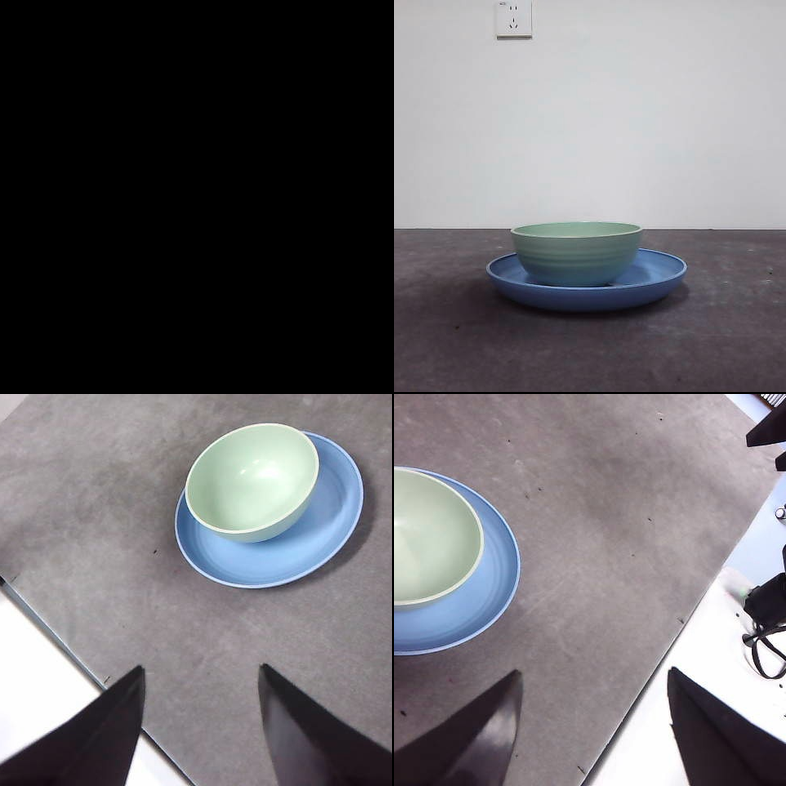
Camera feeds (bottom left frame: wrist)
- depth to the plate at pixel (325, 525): 37.7 cm
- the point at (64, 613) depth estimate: 45.3 cm
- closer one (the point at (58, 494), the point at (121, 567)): the point at (121, 567)
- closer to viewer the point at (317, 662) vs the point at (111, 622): the point at (317, 662)
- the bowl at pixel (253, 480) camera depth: 41.8 cm
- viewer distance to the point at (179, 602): 40.6 cm
